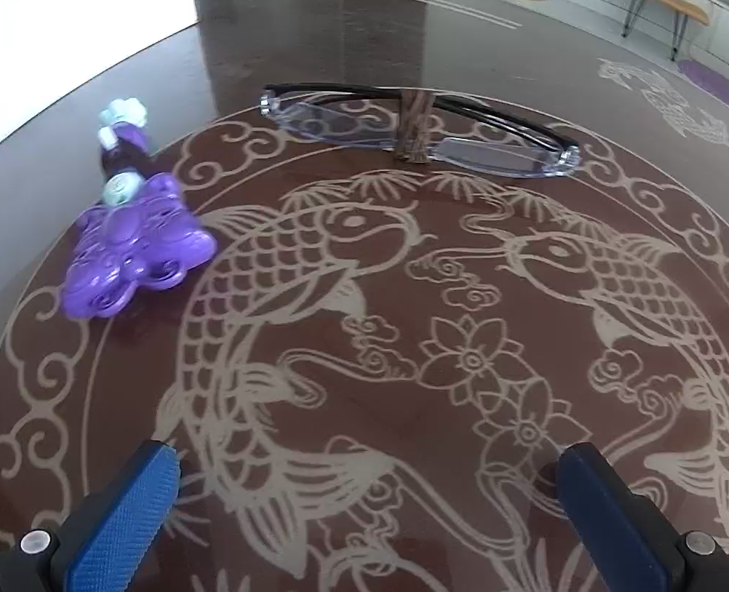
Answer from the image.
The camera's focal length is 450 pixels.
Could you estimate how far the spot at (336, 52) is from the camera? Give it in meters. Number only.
0.288
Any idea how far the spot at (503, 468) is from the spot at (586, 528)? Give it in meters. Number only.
0.033
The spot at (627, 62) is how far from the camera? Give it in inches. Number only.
12.8
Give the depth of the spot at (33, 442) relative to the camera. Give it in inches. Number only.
4.8
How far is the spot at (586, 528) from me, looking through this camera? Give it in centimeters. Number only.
9.3
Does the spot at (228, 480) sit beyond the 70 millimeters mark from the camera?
Yes
